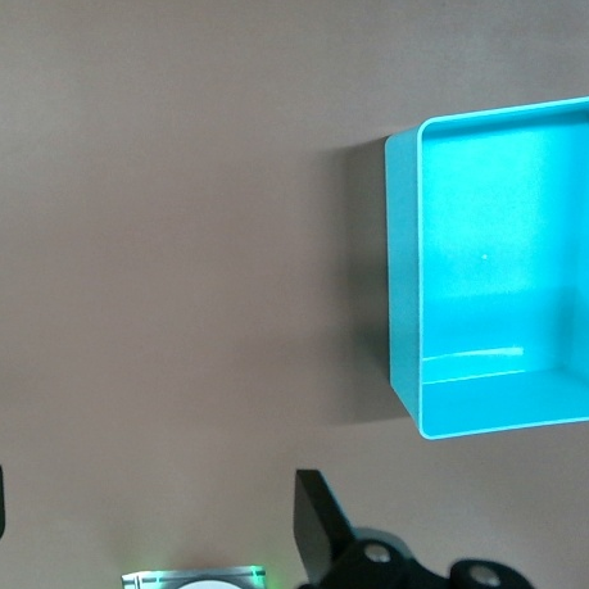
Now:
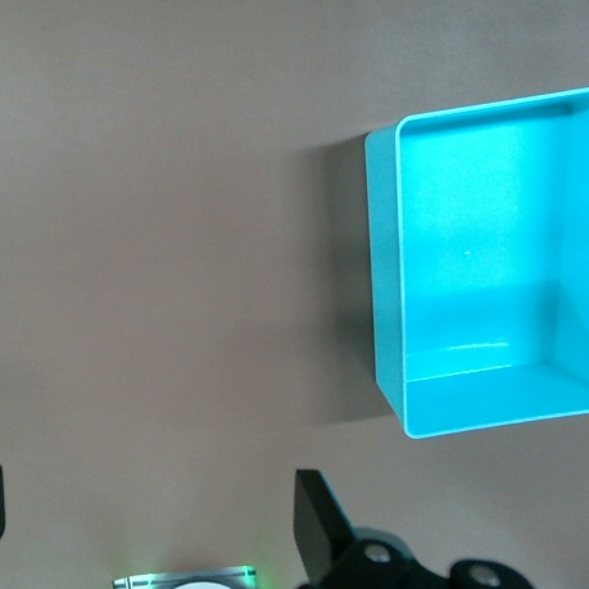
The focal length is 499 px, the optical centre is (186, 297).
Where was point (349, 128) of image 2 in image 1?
[370, 131]
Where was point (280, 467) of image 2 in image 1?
[292, 467]
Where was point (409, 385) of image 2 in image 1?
[425, 388]
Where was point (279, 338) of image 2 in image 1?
[295, 337]
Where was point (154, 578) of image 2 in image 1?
[163, 575]
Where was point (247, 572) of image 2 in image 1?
[255, 572]
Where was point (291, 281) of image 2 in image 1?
[309, 281]
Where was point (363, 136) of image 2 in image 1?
[384, 139]
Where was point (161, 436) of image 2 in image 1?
[174, 433]
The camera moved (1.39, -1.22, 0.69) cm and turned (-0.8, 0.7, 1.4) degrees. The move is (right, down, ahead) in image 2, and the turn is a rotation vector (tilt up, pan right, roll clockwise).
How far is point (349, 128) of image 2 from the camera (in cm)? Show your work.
Same point in image 1: (370, 131)
Lens distortion: small
Without the rotation = (370, 131) rotated by (0.8, -0.7, -1.4) degrees = (360, 120)
Shift in x = 360 - 349 = 11 px
Pixels from centre = 360 - 186 = 174 px
Depth = (focal length * move right - pixels from centre * move ahead) / shift = (499 * 1.39 - 174 * 0.69) / 11 = (693.61 - 120.06) / 11 = 573.55 / 11 = 52.1 cm
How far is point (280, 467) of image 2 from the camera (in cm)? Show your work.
Same point in image 1: (292, 467)
Lens distortion: small
Without the rotation = (292, 467) rotated by (0.8, -0.7, -1.4) degrees = (289, 456)
Shift in y = 456 - 467 = -11 px
Pixels from centre = 456 - 297 = 159 px
Depth = (focal length * move down - pixels from centre * move ahead) / shift = (499 * (-1.22) - 159 * 0.69) / (-11) = (-608.78 - 109.71) / (-11) = -718.49 / (-11) = 65.3 cm
